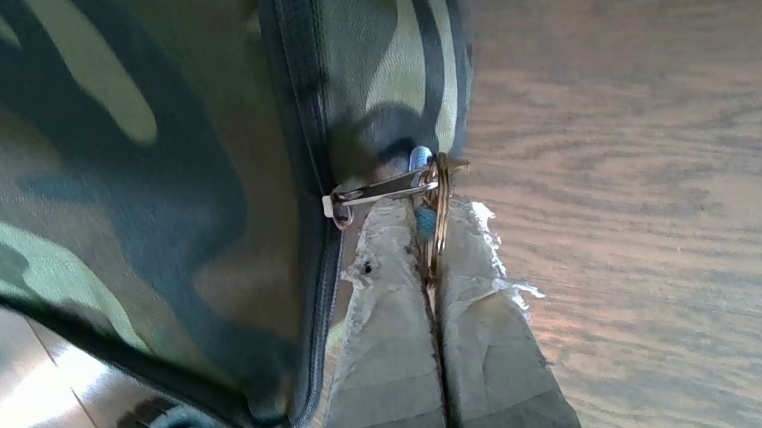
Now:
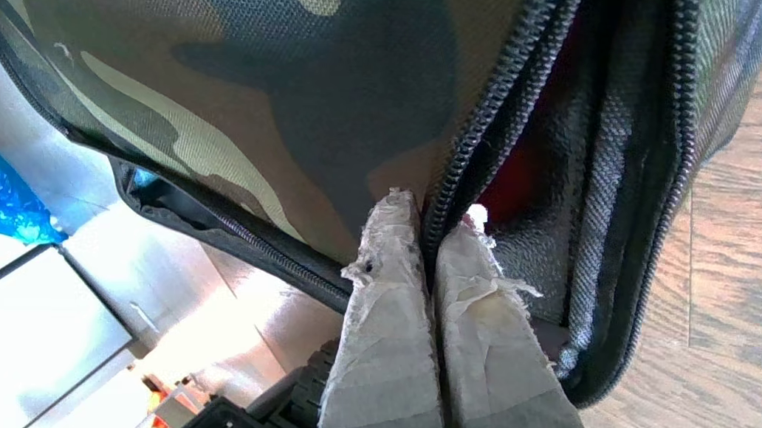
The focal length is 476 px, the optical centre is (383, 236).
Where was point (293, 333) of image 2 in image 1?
[113, 394]
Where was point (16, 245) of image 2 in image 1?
out of view
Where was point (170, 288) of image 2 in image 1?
out of view
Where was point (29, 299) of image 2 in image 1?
out of view
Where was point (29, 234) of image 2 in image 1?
out of view
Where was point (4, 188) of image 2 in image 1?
out of view
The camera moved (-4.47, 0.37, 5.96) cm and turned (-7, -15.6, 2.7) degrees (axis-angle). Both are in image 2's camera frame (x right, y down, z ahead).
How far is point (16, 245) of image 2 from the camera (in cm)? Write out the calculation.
In image 1: out of view, so can't triangulate
Depth by eye ≈ 146.7 cm
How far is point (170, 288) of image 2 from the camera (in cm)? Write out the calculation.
In image 1: out of view, so can't triangulate
Depth by eye ≈ 113.9 cm
